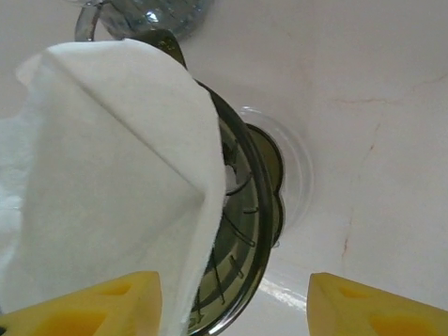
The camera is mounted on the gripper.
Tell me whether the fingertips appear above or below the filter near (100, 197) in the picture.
The fingertips appear below the filter near (100, 197) in the picture.
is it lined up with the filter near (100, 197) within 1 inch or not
nope
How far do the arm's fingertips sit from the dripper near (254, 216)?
That's about 1.4 inches.
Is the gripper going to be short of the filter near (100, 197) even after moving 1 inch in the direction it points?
yep
